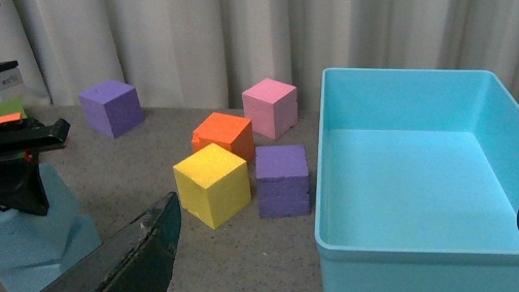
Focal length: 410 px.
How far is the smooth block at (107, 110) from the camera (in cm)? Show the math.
True size ≈ 8.2 cm
Endpoints: (86, 119), (137, 98)
Size in pixels = sqrt((137 - 86)^2 + (119 - 98)^2) = 55 px
Distance = focal length * true size / size in pixels = 410 * 8.2 / 55 = 61.1 cm
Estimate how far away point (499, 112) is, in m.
0.535
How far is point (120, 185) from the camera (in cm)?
52.5
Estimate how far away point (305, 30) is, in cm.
67.1
